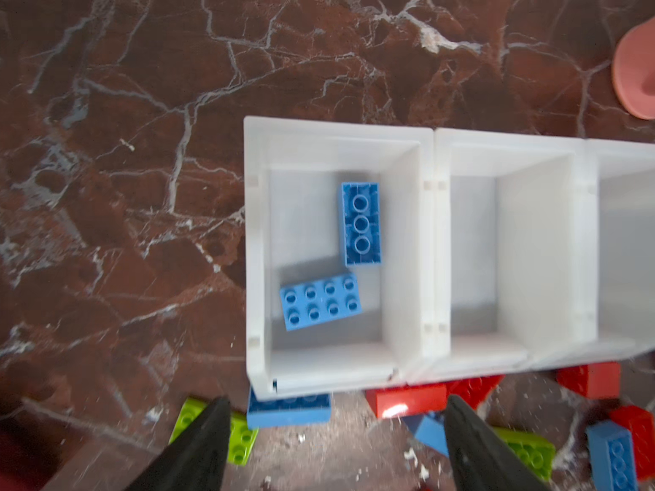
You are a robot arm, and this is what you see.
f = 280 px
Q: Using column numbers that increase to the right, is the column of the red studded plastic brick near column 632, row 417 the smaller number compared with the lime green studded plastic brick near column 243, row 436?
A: No
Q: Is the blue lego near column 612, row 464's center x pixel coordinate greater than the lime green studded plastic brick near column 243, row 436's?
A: Yes
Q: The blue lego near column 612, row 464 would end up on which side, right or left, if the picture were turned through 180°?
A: Left
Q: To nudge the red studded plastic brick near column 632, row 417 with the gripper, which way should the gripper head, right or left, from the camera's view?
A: Right
